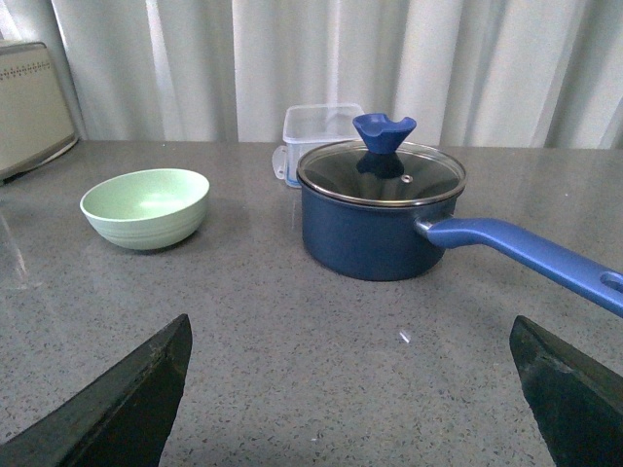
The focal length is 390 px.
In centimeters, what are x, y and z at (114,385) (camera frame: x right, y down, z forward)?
(-3.7, 2.8, 7.2)

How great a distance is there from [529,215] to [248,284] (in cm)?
38.3

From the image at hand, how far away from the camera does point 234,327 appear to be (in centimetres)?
33.2

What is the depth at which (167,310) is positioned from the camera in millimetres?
350

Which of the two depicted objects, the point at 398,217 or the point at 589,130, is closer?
the point at 398,217

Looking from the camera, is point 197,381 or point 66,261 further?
point 66,261

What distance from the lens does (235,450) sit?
0.787 feet

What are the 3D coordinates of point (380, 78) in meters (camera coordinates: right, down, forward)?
(0.125, -0.295, 0.711)

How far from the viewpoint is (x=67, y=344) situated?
31.4cm

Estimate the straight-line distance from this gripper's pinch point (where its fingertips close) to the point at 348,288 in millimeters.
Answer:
280

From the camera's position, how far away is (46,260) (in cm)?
41.9

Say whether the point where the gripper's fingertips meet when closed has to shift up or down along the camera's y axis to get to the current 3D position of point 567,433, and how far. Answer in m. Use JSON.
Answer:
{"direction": "down", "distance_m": 0.019}

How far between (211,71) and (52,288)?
0.506m

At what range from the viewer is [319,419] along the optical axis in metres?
0.258

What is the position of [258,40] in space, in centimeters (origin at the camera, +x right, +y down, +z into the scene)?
(-9.3, -34.5, 67.1)

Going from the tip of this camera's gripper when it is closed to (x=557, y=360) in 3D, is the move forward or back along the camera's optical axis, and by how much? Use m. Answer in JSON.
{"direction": "back", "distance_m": 0.018}

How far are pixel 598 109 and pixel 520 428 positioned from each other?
0.715m

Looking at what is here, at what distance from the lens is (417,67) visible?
26.80 inches

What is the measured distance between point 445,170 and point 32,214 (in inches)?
20.55

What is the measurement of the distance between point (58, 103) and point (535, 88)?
878 mm

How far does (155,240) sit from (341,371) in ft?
0.785

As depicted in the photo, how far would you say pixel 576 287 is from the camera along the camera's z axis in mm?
235

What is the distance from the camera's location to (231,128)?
787 millimetres

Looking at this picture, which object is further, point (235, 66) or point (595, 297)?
point (235, 66)

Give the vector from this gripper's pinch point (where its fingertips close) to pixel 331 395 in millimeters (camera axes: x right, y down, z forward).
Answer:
(6, 89, 174)

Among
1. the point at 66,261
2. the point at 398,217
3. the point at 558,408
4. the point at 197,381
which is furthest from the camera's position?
the point at 66,261

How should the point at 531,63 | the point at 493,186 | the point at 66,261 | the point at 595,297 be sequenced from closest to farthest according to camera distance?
the point at 595,297, the point at 66,261, the point at 493,186, the point at 531,63
